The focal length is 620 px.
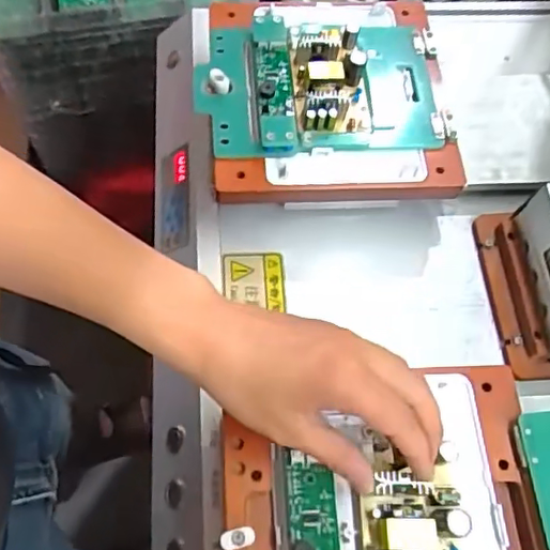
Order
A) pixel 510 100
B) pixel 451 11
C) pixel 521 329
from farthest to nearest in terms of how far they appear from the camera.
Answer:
pixel 451 11 > pixel 510 100 > pixel 521 329

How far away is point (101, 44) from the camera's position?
2.595 feet

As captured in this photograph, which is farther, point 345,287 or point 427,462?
point 345,287

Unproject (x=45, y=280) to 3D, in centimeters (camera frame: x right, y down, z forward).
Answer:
(-13.1, 0.3, 34.4)

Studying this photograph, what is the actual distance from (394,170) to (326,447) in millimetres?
234

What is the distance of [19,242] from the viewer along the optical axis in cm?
33.5

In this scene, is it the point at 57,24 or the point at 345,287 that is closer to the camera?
the point at 345,287

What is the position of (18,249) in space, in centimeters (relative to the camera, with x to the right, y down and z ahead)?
(-14.3, -1.4, 33.6)

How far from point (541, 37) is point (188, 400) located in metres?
0.50

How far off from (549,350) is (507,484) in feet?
0.41

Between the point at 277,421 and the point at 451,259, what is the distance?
260 mm

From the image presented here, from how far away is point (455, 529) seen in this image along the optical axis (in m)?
0.37

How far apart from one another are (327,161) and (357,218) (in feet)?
0.25

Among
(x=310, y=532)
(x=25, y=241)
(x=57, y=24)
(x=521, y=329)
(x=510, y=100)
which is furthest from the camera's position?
(x=57, y=24)

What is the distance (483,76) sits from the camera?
59.5 centimetres

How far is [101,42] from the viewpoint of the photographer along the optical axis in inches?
30.89

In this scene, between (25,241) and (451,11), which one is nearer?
(25,241)

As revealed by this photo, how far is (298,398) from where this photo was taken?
1.117ft

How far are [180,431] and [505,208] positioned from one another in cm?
34.2

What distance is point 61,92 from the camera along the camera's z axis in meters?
0.86

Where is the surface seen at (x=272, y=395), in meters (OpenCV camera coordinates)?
(-0.002, 0.065, 0.341)

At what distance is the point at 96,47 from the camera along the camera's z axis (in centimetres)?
79.7

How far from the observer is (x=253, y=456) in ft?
1.32
